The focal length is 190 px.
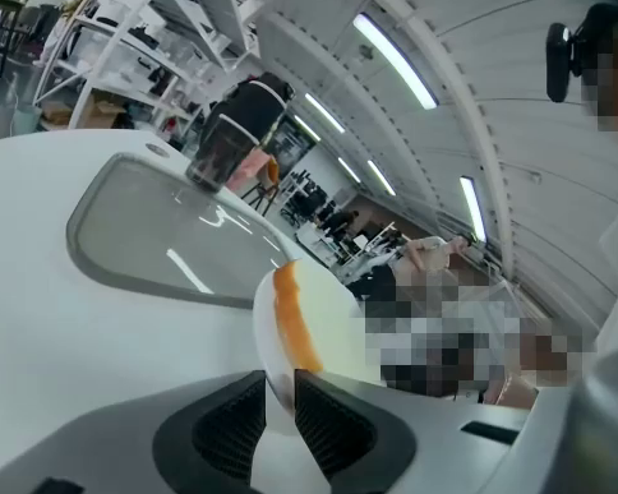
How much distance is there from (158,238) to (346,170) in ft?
17.41

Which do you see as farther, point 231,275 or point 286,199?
point 286,199

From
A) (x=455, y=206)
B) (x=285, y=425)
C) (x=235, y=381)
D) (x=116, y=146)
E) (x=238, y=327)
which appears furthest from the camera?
(x=455, y=206)

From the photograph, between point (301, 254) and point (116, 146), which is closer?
point (116, 146)

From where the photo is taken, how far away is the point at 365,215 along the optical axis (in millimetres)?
5053

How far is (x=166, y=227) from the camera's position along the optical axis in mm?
188

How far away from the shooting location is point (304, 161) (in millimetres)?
4900

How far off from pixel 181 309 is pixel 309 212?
4812mm

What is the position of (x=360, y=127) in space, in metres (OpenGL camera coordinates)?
(1.198, 2.692, -4.086)

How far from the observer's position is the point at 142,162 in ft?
0.79

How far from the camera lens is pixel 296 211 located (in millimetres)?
4877

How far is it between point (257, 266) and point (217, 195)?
0.20 meters

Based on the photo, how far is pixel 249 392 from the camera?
2.92 inches

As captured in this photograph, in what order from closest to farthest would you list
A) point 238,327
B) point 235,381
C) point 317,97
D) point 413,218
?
point 235,381 < point 238,327 < point 317,97 < point 413,218

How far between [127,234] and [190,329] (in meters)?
0.11

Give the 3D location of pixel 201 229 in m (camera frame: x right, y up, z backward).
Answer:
(-0.148, 0.028, -0.244)

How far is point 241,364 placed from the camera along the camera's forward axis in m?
0.15

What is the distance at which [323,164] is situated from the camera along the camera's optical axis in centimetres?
491.2

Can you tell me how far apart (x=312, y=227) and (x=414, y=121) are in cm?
255.4

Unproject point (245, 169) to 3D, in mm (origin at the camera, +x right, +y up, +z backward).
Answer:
(-683, 890, -2053)

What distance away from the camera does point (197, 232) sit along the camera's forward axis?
231mm

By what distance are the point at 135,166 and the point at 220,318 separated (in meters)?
0.27

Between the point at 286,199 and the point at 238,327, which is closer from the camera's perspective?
the point at 238,327
